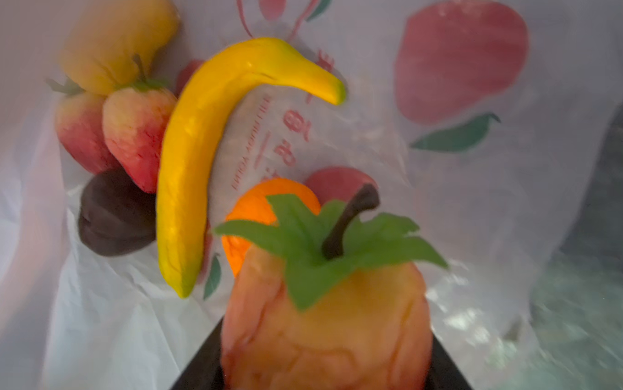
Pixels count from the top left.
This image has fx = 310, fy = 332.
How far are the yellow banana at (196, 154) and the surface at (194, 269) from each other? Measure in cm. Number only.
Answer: 8.1
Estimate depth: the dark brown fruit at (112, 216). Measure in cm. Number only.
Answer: 21.9
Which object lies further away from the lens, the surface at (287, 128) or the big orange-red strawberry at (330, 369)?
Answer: surface at (287, 128)
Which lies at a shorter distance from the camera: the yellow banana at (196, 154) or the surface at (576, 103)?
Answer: surface at (576, 103)
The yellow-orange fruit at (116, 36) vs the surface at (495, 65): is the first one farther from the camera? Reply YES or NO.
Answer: YES
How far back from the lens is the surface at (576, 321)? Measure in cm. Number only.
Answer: 13.3
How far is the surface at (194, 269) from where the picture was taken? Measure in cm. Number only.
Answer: 23.2
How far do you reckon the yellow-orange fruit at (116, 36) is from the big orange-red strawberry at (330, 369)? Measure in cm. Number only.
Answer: 23.2
